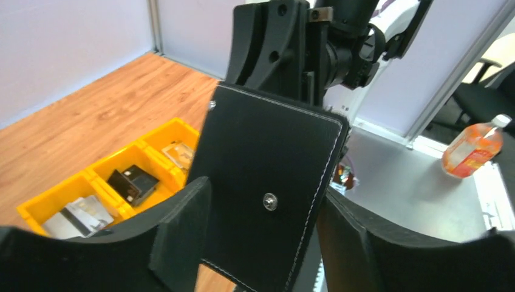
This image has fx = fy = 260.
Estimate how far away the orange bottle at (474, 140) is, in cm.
67.0
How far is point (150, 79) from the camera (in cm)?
89.2
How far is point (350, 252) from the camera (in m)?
0.08
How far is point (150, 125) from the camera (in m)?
0.75
